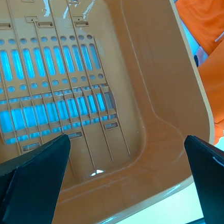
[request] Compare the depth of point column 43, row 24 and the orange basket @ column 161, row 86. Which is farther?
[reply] The farther one is point column 43, row 24.
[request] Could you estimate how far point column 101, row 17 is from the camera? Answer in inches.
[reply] About 15.2 in from the camera.
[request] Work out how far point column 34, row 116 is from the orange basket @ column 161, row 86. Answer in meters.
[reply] Straight line: 0.199 m.
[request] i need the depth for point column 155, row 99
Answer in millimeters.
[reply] It's 318 mm away.
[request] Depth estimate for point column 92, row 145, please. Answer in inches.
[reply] Looks like 13.1 in.
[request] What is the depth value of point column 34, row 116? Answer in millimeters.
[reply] Maybe 317 mm.
